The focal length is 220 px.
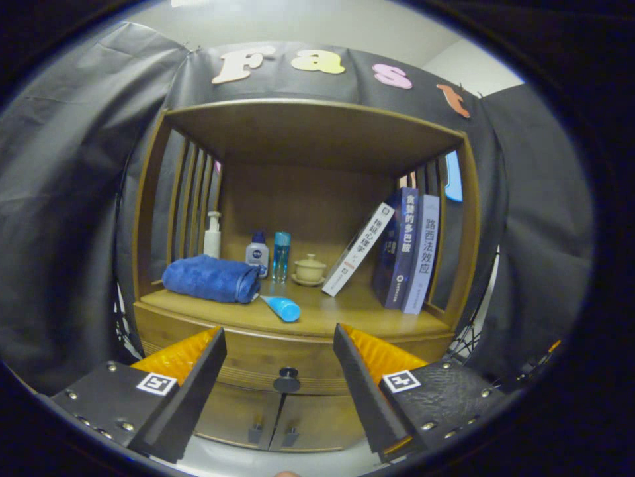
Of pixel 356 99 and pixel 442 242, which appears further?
pixel 356 99

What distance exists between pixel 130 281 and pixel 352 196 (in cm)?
80.2

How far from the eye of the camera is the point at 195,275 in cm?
32.3

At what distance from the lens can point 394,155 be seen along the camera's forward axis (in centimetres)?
44.6

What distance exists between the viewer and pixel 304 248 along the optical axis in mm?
615

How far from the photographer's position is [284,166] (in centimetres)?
60.8

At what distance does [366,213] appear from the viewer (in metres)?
0.625

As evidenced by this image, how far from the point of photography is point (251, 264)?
0.539 metres

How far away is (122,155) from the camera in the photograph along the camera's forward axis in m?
0.465

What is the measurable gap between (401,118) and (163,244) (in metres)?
0.765

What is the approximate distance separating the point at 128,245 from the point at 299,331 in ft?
2.166

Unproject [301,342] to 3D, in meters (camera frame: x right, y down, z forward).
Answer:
(-0.017, 0.156, 0.256)

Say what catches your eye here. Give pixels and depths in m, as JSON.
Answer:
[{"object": "countertop", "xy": [337, 311], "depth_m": 0.367}, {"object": "blue tube", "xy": [281, 307], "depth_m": 0.295}, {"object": "white pump bottle", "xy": [212, 234], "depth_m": 0.508}, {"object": "small white bottle", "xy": [256, 252], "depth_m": 0.537}, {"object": "rolled blue towel", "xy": [211, 279], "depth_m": 0.324}, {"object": "lidded cup", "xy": [309, 269], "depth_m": 0.511}]

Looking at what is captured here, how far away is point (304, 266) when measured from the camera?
0.509m

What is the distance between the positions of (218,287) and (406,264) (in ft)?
1.119

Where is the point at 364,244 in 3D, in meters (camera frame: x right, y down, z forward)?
(0.099, 0.014, 0.443)
